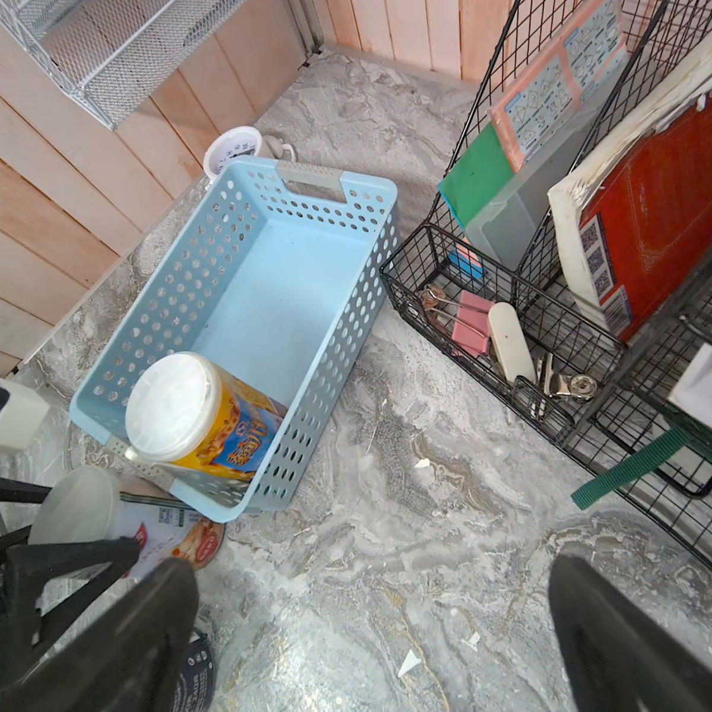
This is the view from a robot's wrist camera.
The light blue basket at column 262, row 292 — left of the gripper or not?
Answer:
Yes.
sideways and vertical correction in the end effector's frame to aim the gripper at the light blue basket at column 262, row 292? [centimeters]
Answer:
Shift 13.7 cm left and 6.4 cm down.
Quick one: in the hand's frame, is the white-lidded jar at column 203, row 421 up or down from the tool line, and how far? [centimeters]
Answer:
The gripper should go 5.9 cm down.
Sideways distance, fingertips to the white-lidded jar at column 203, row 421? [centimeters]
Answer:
My estimate is 10.9 cm left.
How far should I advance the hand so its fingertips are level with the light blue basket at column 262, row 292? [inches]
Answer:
Around 15.1 in forward.
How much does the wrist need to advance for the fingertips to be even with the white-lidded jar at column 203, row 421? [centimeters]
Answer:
Roughly 14.0 cm ahead of the tips.
